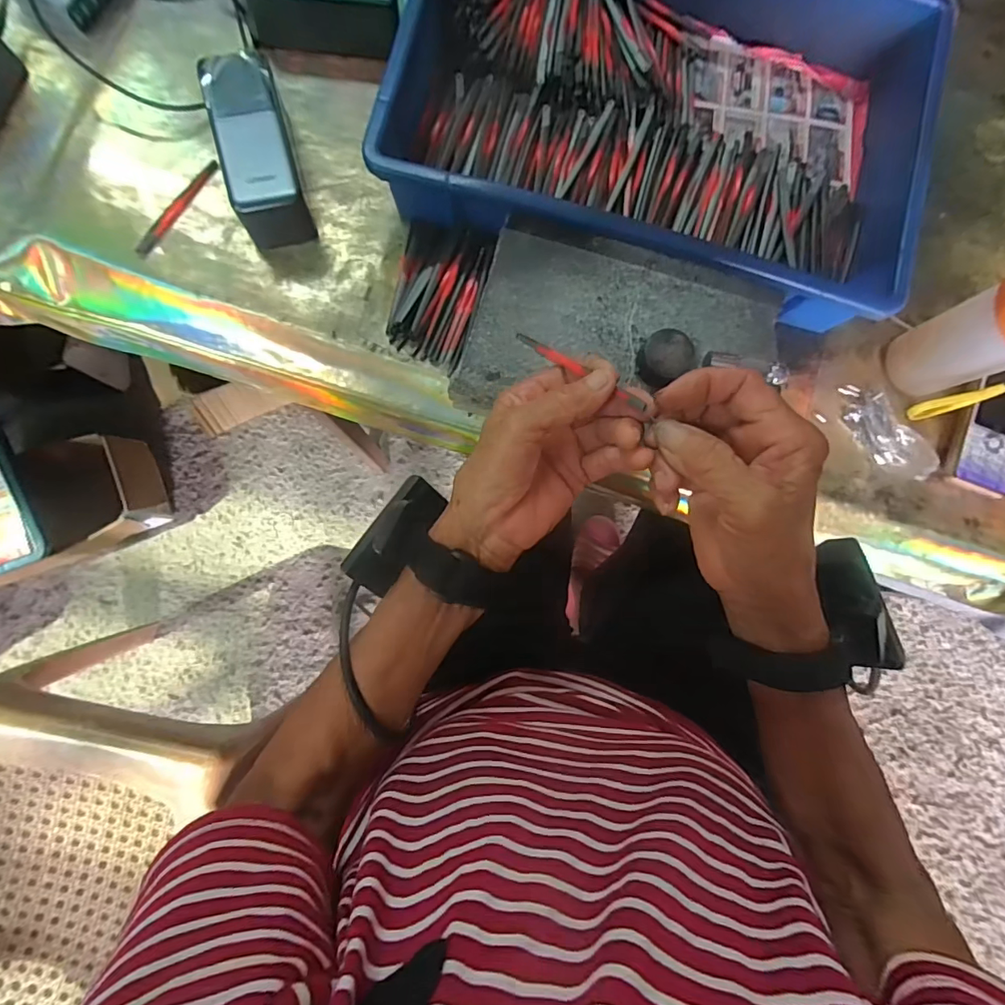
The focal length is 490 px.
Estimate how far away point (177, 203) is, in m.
0.408
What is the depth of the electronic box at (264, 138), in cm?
39.7
